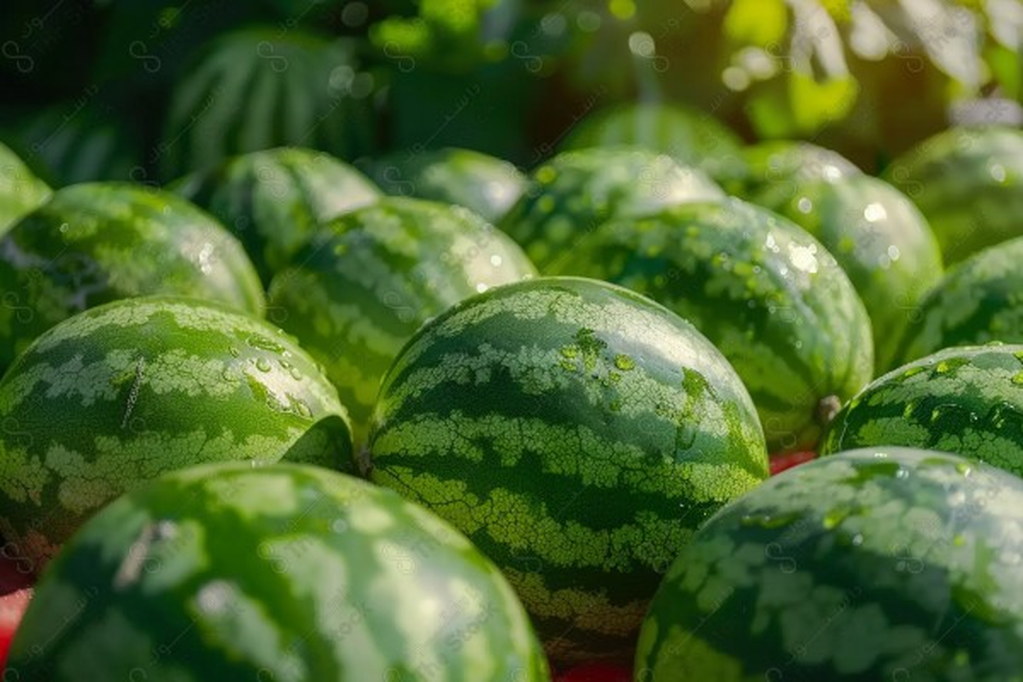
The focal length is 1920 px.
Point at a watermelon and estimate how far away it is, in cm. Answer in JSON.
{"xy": [568, 445], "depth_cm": 120.8}
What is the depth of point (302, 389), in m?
1.311
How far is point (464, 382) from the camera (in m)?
1.240
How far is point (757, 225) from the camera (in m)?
1.570
